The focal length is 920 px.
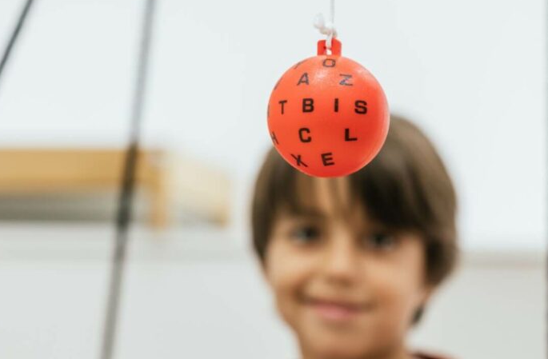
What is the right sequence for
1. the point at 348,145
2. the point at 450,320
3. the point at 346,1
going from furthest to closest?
the point at 346,1 > the point at 450,320 > the point at 348,145

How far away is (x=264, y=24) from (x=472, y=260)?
690 millimetres

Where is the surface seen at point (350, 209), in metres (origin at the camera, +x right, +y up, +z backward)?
(0.06, -0.02, -0.74)

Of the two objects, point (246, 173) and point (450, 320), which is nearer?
point (450, 320)

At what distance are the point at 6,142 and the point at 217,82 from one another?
0.42 m

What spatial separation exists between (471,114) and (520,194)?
17cm

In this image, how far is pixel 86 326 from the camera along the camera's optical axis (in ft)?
4.26

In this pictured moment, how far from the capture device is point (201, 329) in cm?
126

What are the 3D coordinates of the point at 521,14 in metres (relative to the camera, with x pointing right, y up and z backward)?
(0.44, 0.29, -1.61)

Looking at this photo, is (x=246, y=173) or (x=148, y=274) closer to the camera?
(x=148, y=274)

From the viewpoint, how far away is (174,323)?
49.9 inches

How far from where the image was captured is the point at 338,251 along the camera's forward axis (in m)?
0.74

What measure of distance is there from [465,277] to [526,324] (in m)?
0.10

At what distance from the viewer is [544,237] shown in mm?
1509

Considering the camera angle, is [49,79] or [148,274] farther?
[49,79]

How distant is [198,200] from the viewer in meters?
1.53

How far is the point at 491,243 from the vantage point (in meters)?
1.26

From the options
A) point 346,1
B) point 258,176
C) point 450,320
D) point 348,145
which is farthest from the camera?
point 346,1

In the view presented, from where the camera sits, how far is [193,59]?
1771mm

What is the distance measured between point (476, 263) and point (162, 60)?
2.68 ft

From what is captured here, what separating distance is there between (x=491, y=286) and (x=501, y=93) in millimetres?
504

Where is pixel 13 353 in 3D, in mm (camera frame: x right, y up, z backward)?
(-360, -241, -1293)

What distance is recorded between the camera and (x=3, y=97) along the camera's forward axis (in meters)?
1.81
